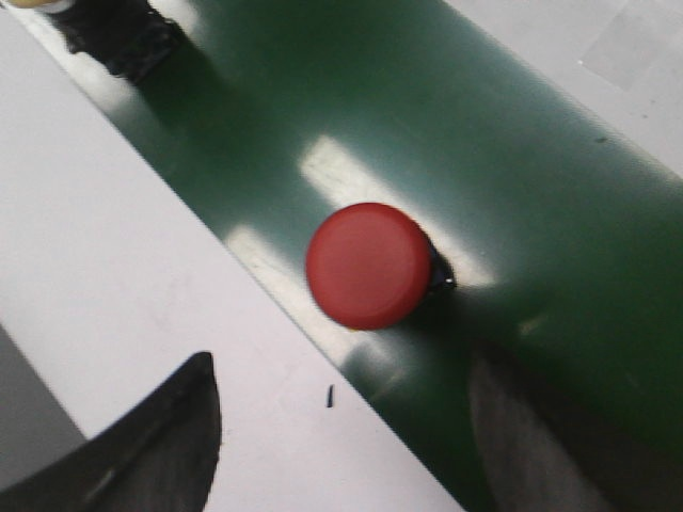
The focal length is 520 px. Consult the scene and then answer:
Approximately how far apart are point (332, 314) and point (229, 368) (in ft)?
0.684

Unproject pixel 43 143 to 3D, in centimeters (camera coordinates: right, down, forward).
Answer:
(-20.8, -7.1, 37.4)

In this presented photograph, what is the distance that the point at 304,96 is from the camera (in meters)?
0.251

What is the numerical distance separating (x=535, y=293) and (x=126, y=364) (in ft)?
0.825

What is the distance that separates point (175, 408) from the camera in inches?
3.48

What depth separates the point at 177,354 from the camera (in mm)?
326

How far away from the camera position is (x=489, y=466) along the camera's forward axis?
0.345 feet

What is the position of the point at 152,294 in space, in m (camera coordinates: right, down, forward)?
(-0.118, 0.032, 0.335)

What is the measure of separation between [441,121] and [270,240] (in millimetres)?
94

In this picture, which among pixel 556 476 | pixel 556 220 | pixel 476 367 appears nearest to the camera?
pixel 556 476

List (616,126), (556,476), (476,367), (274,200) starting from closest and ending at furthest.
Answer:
1. (556,476)
2. (476,367)
3. (274,200)
4. (616,126)

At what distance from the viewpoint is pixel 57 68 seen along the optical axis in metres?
0.384

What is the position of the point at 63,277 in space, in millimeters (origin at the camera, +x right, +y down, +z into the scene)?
(-183, 23, 353)

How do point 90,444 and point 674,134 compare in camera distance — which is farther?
point 674,134

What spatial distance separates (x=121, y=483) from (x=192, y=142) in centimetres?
21.6

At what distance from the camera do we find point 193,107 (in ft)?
0.873

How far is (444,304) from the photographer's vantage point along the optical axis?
22.1cm

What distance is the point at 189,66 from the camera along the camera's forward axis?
270 mm

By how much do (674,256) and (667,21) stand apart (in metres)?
0.149

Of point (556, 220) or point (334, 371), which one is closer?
point (556, 220)

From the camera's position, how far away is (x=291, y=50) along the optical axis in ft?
0.842

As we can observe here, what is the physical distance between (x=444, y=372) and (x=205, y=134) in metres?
0.160

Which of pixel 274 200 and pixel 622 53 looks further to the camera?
pixel 622 53
